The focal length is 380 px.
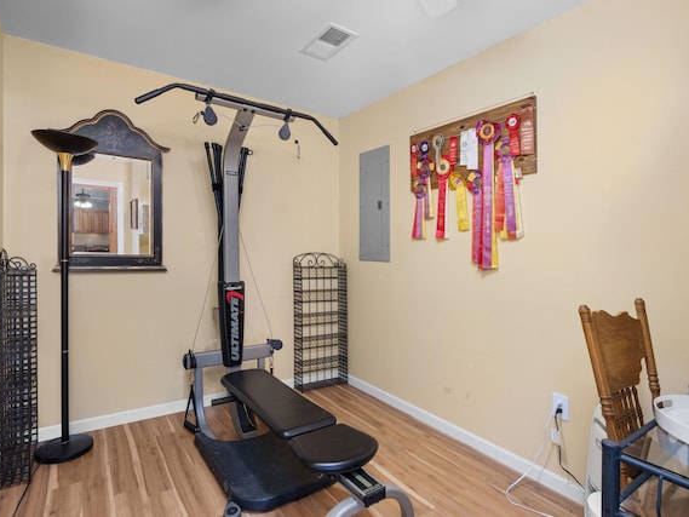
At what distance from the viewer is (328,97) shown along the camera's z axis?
3.16 metres

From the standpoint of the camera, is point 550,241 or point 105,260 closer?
point 550,241

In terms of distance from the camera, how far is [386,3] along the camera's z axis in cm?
194

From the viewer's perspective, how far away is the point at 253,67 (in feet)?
8.61

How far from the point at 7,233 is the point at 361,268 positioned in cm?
254

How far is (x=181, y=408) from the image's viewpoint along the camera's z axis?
2824 millimetres

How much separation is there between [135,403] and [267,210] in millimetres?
1794

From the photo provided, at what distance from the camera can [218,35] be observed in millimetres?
2228

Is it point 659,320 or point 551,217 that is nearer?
point 659,320

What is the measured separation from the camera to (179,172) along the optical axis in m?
2.82

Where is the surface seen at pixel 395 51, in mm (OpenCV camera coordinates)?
(321, -1320, 2408)

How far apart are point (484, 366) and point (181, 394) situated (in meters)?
2.21

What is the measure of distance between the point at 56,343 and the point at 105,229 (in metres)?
0.80

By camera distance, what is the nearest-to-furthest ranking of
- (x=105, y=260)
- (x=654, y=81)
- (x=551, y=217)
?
(x=654, y=81), (x=551, y=217), (x=105, y=260)

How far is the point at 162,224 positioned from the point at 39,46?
1.31m

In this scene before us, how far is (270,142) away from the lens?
3.25m

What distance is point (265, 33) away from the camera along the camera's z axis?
2206 mm

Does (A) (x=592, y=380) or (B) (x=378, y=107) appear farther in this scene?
(B) (x=378, y=107)

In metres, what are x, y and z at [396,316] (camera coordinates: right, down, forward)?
(0.42, 0.47, 3.06)

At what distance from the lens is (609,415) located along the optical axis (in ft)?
3.86

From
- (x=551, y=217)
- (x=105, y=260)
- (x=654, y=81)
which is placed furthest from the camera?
(x=105, y=260)

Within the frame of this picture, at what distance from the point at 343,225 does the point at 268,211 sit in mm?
779

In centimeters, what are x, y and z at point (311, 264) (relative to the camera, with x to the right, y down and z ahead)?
(-31, 6, 353)
